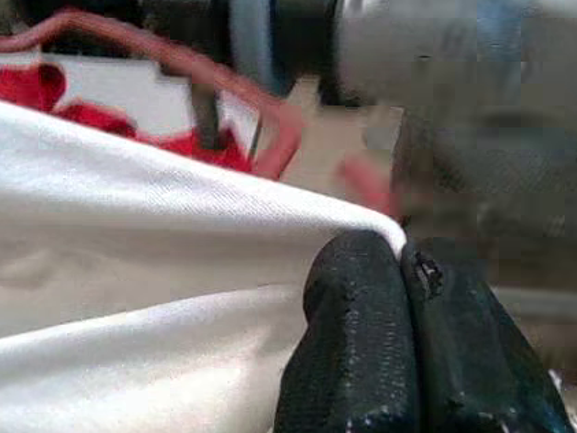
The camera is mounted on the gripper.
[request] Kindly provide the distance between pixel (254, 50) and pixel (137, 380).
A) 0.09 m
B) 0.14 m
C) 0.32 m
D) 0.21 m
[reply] B) 0.14 m
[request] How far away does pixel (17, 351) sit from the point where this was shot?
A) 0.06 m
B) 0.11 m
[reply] B) 0.11 m
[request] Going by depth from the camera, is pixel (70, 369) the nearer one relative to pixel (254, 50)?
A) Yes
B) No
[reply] A) Yes
